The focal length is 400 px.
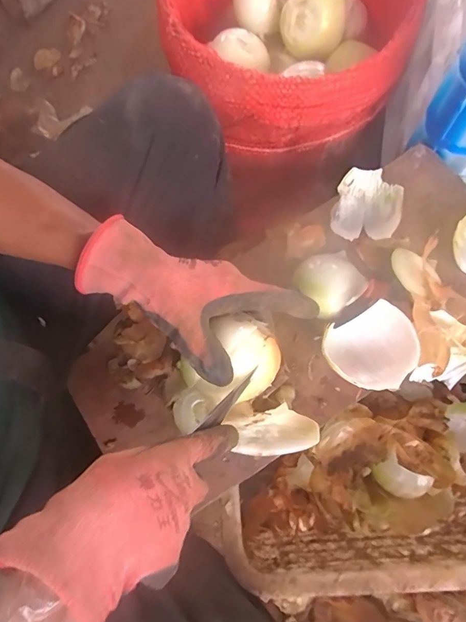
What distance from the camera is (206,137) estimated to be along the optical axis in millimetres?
375

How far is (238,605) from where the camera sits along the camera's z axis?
0.31m

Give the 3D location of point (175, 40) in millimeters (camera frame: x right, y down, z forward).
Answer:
(-68, -314, 482)

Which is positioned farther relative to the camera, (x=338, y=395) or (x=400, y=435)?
(x=400, y=435)

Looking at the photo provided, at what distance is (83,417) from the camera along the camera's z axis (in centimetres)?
38.5

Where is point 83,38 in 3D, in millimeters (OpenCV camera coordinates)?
(-367, -658, 995)

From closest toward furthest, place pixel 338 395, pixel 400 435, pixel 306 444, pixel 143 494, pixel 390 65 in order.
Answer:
pixel 143 494, pixel 306 444, pixel 338 395, pixel 390 65, pixel 400 435

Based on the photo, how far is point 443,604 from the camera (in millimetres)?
474

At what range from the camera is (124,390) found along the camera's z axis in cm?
39.3

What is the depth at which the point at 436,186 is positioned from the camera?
467mm

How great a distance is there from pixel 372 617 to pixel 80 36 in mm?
1310

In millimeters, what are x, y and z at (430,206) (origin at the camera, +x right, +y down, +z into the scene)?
(223, -117, 465)

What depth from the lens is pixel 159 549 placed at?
23.4 centimetres

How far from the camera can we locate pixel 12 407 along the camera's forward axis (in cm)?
29.2

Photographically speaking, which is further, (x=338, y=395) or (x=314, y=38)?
(x=314, y=38)

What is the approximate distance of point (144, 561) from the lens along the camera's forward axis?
22.9cm

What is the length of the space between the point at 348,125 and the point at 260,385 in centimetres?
37.5

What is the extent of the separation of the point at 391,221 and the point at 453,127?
0.424 feet

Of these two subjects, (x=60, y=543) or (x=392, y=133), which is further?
(x=392, y=133)

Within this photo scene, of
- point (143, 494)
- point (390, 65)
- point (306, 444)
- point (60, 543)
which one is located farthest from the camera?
point (390, 65)

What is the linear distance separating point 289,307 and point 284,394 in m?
0.10

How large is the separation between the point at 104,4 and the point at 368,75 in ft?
2.97

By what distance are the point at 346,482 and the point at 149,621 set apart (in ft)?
0.98
